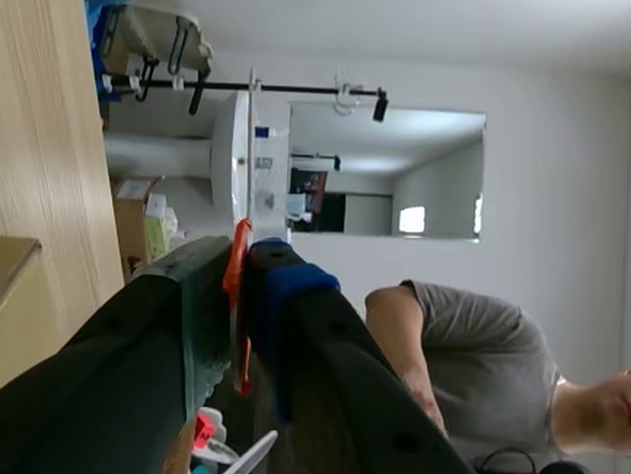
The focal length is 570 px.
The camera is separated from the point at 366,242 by 257 cm.
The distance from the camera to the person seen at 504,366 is 100 cm.
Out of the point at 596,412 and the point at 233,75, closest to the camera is the point at 596,412.
